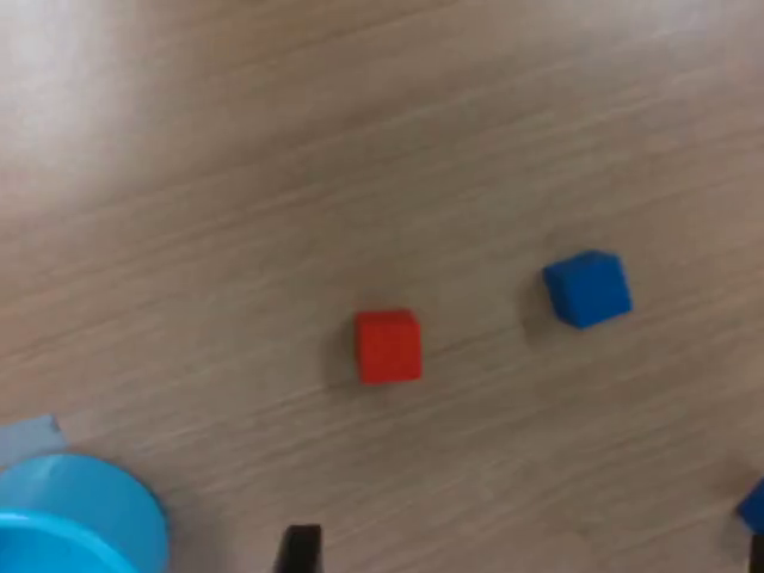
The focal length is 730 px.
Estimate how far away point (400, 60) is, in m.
0.312
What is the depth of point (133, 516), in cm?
28.1
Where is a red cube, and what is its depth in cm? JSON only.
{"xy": [388, 346], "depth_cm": 30.1}
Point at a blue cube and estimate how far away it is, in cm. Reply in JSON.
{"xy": [587, 288], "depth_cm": 31.3}
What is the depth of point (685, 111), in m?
0.334
